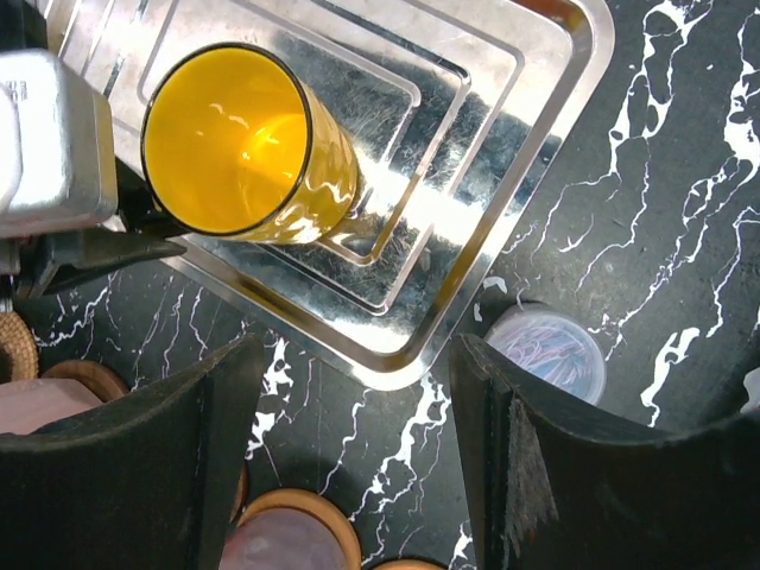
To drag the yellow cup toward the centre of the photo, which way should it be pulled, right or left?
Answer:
right
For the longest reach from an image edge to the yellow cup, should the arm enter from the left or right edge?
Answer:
right
